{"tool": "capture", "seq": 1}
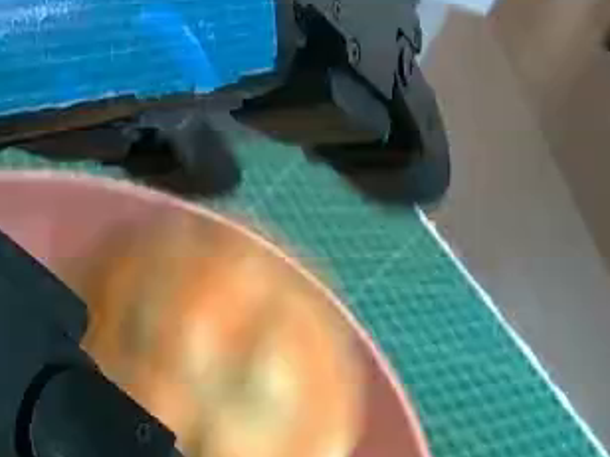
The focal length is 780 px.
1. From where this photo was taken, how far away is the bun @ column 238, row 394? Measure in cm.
14.9
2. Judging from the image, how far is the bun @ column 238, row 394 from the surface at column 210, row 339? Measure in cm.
1.2
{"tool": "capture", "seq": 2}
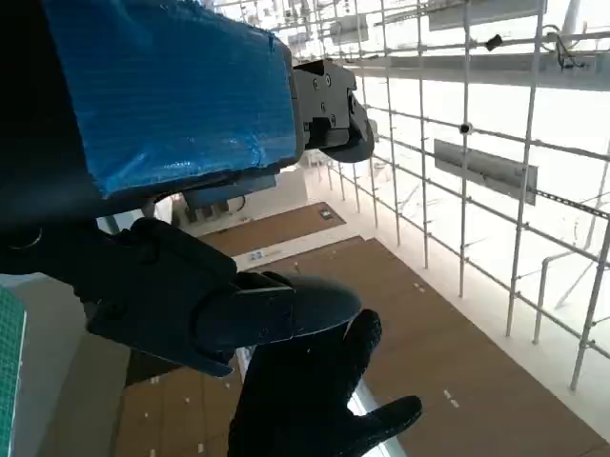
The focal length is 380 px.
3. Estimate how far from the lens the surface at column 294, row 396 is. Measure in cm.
24.0
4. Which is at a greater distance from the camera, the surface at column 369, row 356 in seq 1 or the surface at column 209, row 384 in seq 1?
surface at column 369, row 356 in seq 1
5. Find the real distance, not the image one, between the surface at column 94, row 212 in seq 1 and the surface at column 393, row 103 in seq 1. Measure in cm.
15.1
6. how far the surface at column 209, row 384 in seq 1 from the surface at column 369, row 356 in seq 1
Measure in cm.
11.2
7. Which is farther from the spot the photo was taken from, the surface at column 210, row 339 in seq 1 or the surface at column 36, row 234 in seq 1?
surface at column 36, row 234 in seq 1
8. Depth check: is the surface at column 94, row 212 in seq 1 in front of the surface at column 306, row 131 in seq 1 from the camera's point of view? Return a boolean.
False
